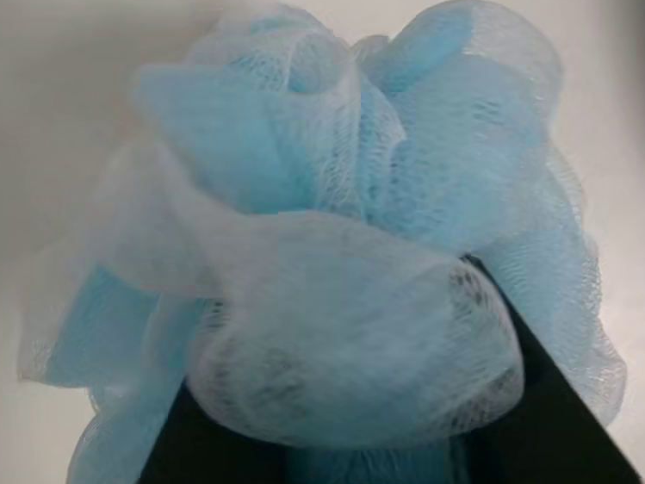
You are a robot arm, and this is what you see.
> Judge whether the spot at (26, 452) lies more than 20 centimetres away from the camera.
Yes.
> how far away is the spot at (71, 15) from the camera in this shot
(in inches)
Its depth is about 8.7 inches.
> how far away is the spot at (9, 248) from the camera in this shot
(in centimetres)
About 23.2 centimetres from the camera.
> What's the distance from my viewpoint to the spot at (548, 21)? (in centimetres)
22.5 centimetres.
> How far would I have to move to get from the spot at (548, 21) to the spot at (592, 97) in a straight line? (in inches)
They're about 1.4 inches apart.
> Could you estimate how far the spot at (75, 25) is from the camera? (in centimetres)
I'd say 22.1 centimetres.
